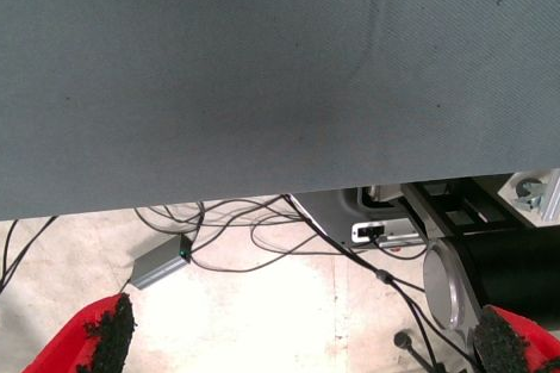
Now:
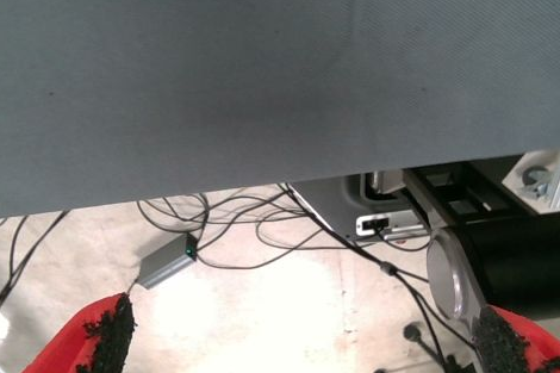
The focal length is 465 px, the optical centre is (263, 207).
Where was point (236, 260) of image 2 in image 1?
[229, 263]
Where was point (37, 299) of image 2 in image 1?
[27, 297]
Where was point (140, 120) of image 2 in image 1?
[155, 128]
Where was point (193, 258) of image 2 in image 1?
[187, 259]
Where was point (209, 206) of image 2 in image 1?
[204, 208]
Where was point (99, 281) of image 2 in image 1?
[91, 280]
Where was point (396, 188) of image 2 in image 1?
[393, 197]
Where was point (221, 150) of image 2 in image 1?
[234, 159]
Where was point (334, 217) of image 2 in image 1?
[330, 223]
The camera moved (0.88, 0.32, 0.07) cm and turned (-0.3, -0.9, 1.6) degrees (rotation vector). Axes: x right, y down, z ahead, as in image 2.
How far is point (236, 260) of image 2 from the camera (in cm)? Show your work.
In image 1: (229, 263)
Lens distortion: small
With the camera's turn undone = (229, 263) rotated by (0.3, 0.9, -1.6) degrees = (238, 261)
Parallax in x = 238 - 236 = 2 px, too small to triangulate
Estimated depth ≈ 152.1 cm
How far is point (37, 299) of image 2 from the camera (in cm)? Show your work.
In image 1: (27, 297)
Lens distortion: small
With the camera's turn undone = (27, 297) rotated by (0.3, 0.9, -1.6) degrees = (39, 300)
Parallax in x = 39 - 37 = 2 px, too small to triangulate
Estimated depth ≈ 162.4 cm
